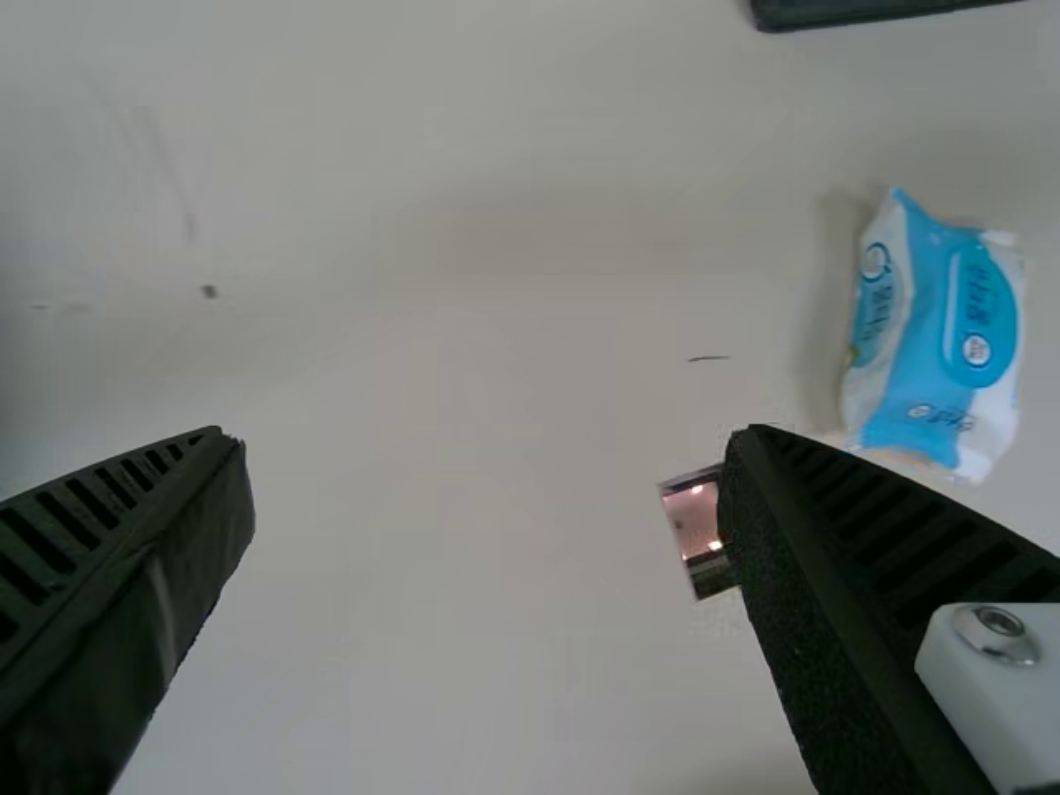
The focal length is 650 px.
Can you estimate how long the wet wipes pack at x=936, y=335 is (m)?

About 0.123 m, I think.

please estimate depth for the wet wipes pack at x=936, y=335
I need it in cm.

Its depth is about 31.5 cm.

